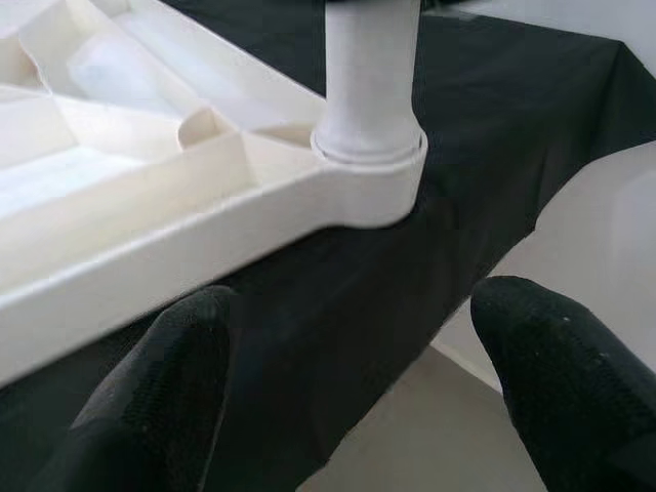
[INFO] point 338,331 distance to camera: 7.2 in.
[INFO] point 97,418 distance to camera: 2.3 in.
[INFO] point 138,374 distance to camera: 2.6 in.
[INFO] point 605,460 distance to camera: 2.4 in.
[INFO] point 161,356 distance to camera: 2.7 in.
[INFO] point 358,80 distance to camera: 6.3 in.
